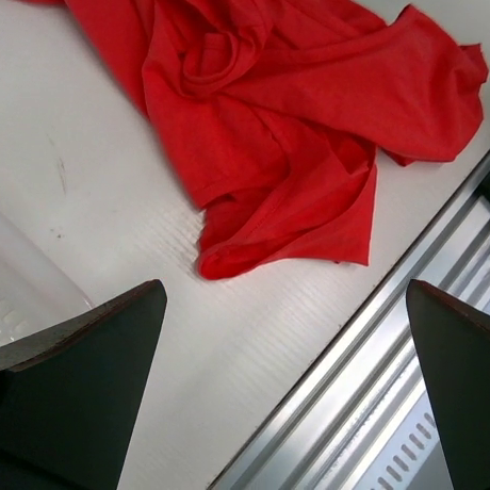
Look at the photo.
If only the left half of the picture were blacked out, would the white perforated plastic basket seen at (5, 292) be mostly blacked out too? yes
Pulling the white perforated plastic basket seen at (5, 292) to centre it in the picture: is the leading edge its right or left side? right
